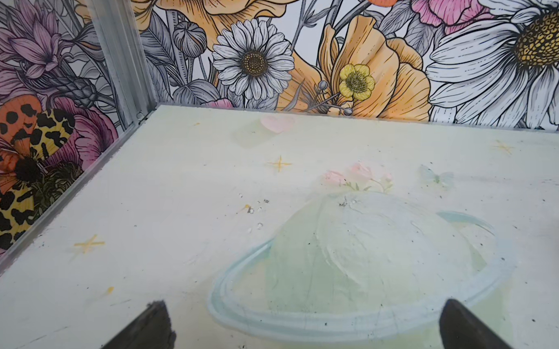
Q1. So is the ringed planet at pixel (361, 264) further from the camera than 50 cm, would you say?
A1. no

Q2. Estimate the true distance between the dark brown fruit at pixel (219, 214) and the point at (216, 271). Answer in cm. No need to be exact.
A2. I can't tell, because I don't see any dark brown fruit.

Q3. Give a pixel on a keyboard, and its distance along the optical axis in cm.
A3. I can't find the keyboard in this picture.

